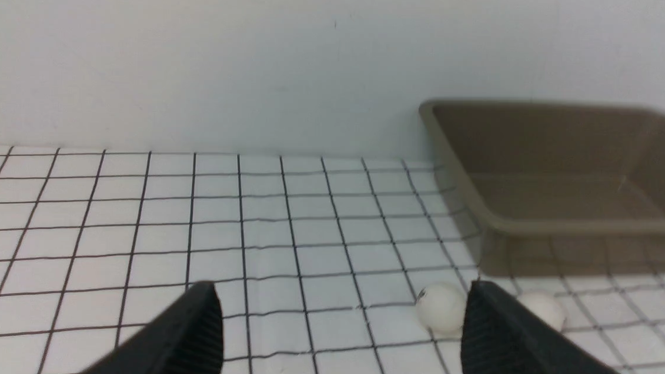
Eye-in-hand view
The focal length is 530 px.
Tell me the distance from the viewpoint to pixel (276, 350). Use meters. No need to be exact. 0.41 meters
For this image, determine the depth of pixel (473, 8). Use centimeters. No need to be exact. 53 centimeters
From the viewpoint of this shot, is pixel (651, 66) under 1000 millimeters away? yes
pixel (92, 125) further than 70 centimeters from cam no
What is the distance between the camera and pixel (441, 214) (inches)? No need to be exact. 24 inches
